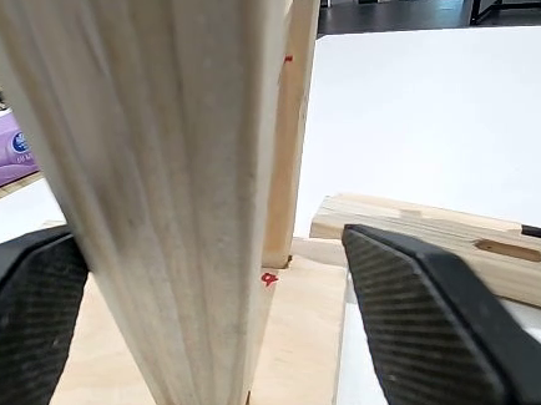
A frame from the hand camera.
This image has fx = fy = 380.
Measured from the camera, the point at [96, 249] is 75 mm away.
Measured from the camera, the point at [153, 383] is 117 mm away.
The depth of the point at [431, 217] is 257 mm.
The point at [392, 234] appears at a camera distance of 89 mm.
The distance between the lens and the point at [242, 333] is 89 mm.
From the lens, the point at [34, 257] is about 64 mm away.
